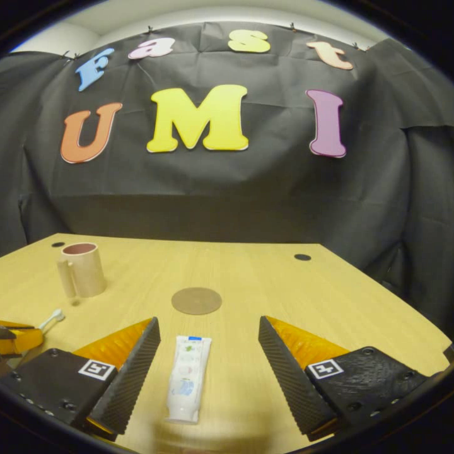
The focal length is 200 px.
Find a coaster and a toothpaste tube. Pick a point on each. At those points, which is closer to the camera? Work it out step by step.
Coaster: pixel (196, 301), depth ≈ 33.6 cm
Toothpaste tube: pixel (187, 378), depth ≈ 15.9 cm
Compare the depths: 15.9 < 33.6
Answer: toothpaste tube
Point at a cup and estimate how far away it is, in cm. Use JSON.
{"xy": [82, 269], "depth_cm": 30.0}
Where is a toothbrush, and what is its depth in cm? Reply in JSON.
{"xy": [55, 316], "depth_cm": 22.8}
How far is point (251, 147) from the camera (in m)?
0.593
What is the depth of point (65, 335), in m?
0.201
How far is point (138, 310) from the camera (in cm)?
29.6
